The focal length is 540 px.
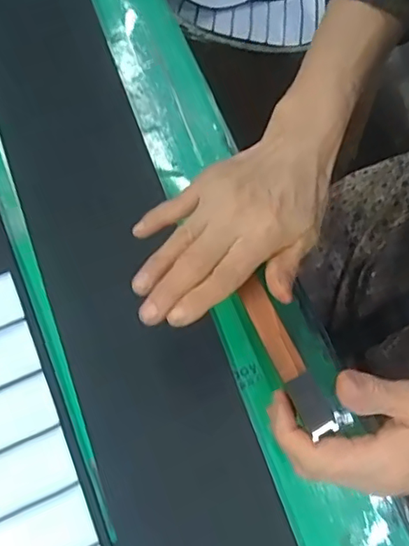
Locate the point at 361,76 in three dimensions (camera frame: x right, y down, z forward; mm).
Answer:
(101, -126, 328)

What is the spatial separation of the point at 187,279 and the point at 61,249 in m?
0.281

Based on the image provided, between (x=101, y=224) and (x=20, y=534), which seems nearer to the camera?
(x=20, y=534)

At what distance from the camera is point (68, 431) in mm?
360

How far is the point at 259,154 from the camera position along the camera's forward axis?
1.083 ft

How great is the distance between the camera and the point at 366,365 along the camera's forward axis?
437 millimetres

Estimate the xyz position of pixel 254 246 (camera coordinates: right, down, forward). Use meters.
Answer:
(0.030, -0.016, 0.307)

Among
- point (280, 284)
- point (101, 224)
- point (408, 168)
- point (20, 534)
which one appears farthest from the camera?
point (101, 224)

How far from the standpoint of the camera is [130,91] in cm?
42.1

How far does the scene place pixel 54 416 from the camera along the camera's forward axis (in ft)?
1.187

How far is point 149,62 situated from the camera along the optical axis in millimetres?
428

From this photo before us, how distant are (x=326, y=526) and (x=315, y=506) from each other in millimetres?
13

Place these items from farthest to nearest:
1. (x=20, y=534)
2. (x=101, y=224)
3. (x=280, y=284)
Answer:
(x=101, y=224)
(x=20, y=534)
(x=280, y=284)

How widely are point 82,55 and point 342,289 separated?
0.314 meters

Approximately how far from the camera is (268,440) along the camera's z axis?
0.354 meters

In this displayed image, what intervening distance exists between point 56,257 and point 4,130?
0.132 meters

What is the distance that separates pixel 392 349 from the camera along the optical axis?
429mm

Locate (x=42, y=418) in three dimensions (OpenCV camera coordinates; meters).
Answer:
(-0.100, 0.091, 0.362)

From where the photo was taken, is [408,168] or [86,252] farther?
[86,252]

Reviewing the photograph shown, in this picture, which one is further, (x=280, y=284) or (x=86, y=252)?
(x=86, y=252)

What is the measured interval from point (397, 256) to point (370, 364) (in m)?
0.093

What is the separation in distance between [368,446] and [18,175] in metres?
0.394

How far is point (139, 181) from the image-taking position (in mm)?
566
